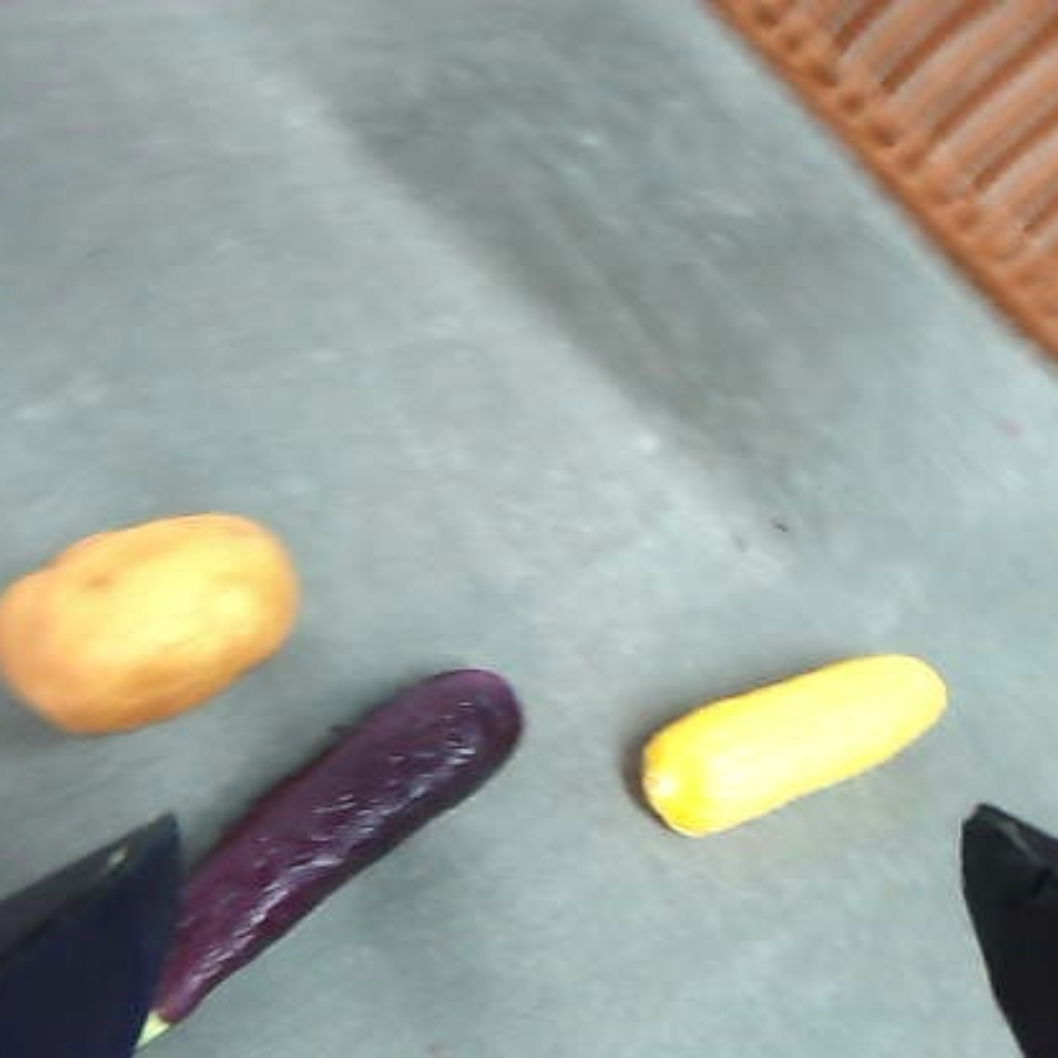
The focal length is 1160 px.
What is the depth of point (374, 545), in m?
0.443
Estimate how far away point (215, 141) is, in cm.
53.8
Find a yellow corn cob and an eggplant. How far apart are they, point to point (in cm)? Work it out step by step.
Yellow corn cob: pixel (752, 752), depth ≈ 39.2 cm
Eggplant: pixel (430, 747), depth ≈ 36.2 cm
Gap across the image ≈ 10.5 cm
Depth gap = 39.2 - 36.2 = 3.0 cm
Distance = √(gap across the image² + depth gap²) = √(10.5² + 3.0²) = 10.9 cm
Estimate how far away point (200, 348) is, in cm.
47.1
